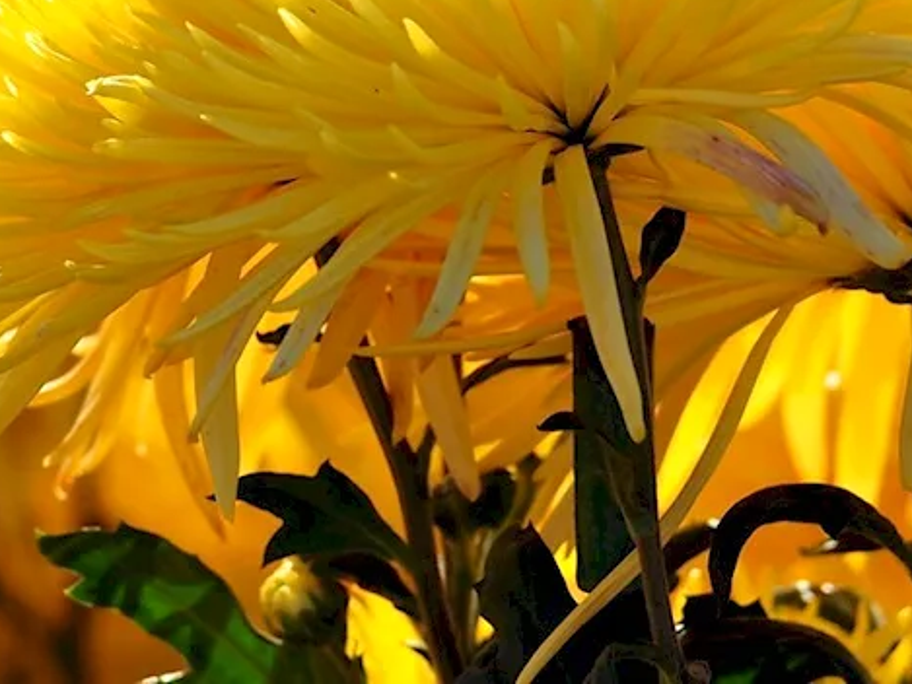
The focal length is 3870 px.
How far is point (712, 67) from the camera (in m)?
0.431
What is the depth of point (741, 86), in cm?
42.9
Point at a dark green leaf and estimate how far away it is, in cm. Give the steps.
Location: (798, 512)
Edges: (712, 537), (891, 521)
Apparent size = √((891 - 712)² + (537 - 521)²) = 180 px
Real size ≈ 2.1 cm
Depth = focal length × real size / apparent size = 3870 × 2.1 / 180 = 45.1 cm
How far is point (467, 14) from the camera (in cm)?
42.9
